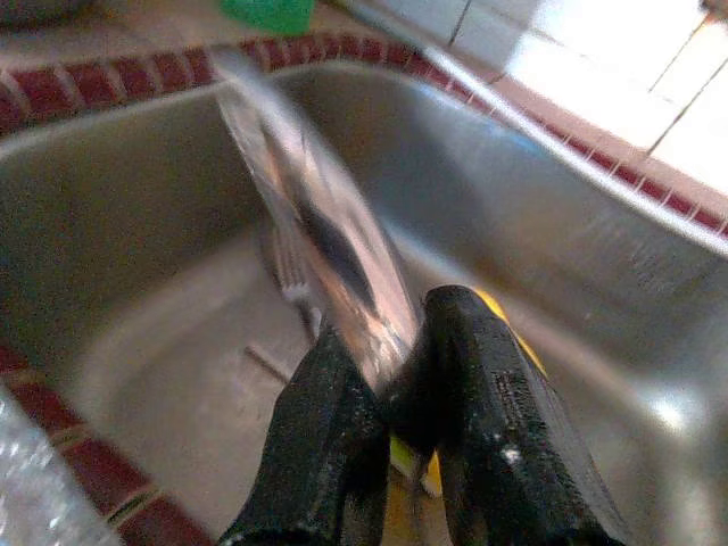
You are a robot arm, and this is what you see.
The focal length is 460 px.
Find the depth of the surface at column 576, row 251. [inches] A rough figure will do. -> That's 13 in.
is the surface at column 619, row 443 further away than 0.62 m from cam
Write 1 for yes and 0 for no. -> 0
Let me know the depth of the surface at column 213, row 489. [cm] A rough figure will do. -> Roughly 24 cm from the viewpoint.
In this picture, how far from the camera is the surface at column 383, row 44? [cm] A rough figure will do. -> Roughly 34 cm.
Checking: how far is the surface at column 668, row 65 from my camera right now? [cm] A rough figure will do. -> I'd say 33 cm.
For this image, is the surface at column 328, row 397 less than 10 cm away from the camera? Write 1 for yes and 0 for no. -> 1
